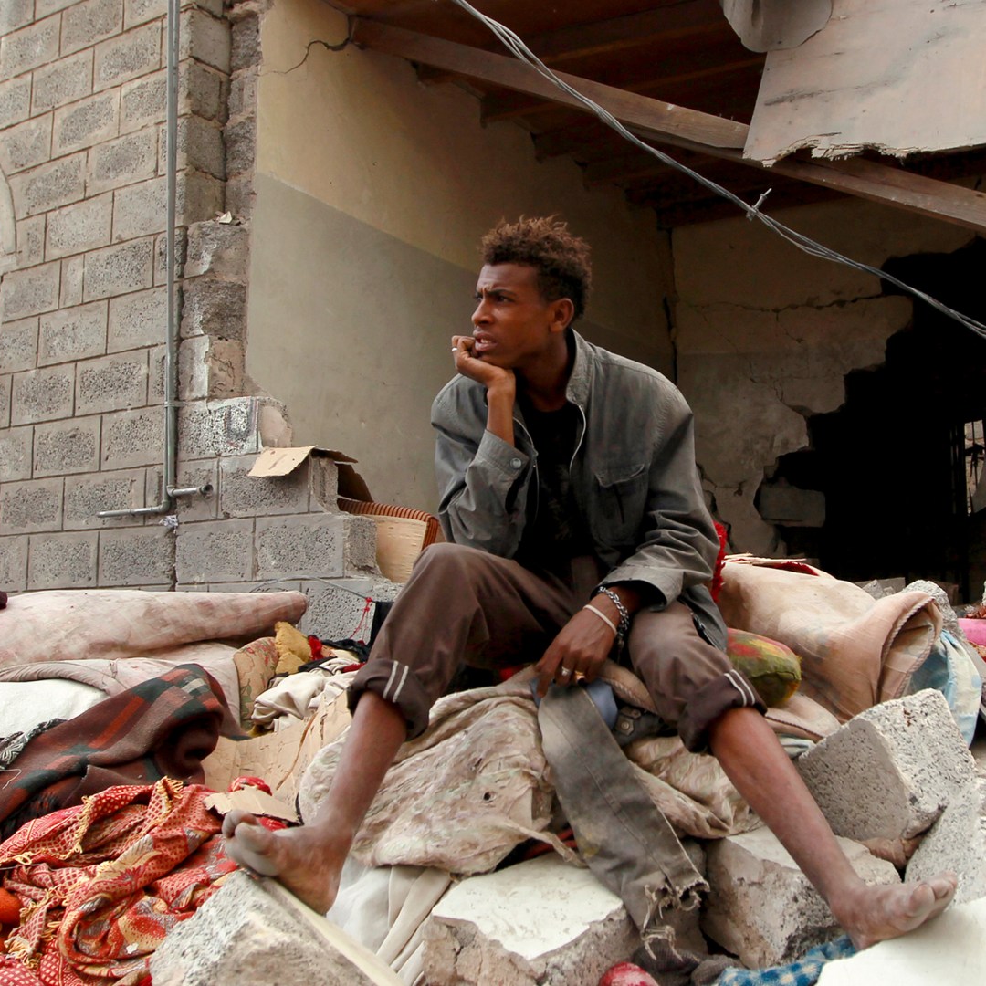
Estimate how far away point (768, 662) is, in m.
2.547
